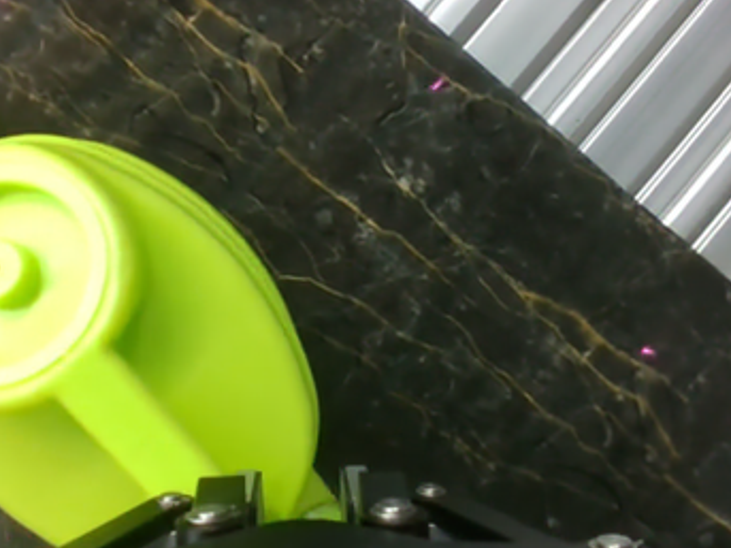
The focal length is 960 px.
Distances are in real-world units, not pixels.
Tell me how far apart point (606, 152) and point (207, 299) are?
0.257 meters

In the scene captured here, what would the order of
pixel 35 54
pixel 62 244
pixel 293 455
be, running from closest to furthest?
pixel 62 244
pixel 293 455
pixel 35 54

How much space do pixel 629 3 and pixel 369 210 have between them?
0.560 feet

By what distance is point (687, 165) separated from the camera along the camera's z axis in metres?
0.503

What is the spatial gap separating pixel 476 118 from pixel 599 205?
78 mm

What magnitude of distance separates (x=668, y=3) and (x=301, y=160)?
206 mm

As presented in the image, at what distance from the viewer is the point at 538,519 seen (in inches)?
19.62

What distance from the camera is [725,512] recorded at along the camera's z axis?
51.6cm

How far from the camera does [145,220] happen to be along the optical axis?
1.026 ft

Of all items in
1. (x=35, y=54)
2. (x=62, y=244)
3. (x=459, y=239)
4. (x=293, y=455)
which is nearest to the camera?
(x=62, y=244)

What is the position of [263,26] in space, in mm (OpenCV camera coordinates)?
(-49, -120, 458)

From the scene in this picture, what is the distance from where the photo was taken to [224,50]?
0.456 meters

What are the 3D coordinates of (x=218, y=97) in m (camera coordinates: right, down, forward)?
(-0.071, -0.085, 0.457)

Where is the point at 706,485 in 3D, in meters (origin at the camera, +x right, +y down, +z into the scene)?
(0.175, 0.108, 0.513)

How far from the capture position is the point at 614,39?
0.492m

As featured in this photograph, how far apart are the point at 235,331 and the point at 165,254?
0.035 m

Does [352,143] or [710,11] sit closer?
[352,143]

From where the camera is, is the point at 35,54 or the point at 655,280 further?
the point at 655,280

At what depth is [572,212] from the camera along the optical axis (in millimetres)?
491

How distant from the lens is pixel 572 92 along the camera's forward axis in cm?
48.9

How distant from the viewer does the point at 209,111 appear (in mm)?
456

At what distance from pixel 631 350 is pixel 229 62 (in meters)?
0.249

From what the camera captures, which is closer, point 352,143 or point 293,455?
point 293,455
